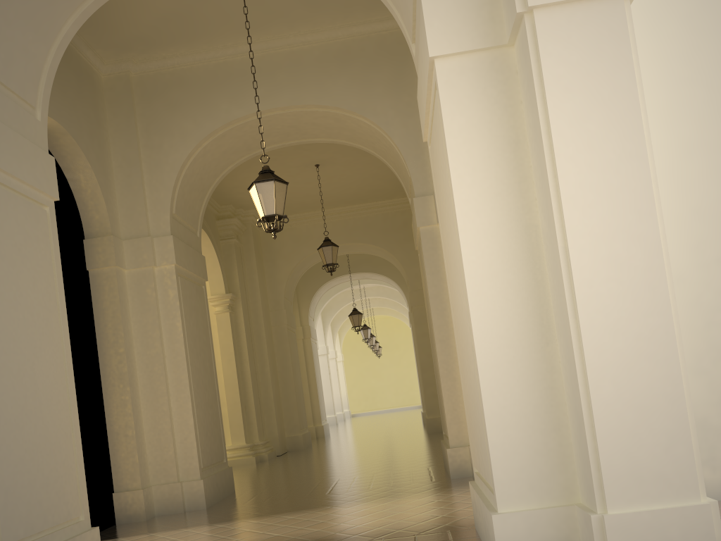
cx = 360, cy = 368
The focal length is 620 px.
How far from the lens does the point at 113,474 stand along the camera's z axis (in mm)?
8568

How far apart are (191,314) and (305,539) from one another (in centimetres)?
475

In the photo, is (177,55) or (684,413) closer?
(684,413)

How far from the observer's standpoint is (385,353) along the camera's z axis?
4395 centimetres

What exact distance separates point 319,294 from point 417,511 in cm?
1669

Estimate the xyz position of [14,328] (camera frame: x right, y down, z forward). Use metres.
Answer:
(-2.83, -0.33, 5.04)

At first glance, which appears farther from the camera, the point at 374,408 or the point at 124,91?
the point at 374,408

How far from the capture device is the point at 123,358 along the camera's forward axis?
8612mm

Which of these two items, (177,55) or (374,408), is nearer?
(177,55)

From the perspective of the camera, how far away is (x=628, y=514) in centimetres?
368

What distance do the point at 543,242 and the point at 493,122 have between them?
903 millimetres

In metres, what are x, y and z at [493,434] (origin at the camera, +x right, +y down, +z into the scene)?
(0.90, 0.45, 4.17)

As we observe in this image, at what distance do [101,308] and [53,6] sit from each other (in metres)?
4.02

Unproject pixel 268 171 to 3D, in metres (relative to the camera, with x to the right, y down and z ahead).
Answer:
(-1.09, -2.33, 7.29)

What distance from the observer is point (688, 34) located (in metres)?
5.54

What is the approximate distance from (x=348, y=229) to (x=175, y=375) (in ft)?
31.8

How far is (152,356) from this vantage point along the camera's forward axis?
889 centimetres

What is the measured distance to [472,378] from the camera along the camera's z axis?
464cm

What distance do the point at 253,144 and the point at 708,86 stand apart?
6672mm

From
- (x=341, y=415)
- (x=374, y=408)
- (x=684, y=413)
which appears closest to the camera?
(x=684, y=413)

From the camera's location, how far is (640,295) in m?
3.74

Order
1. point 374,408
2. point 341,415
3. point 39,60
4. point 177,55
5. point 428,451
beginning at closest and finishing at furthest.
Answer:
point 39,60, point 177,55, point 428,451, point 341,415, point 374,408

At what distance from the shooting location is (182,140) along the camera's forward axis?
29.7 ft
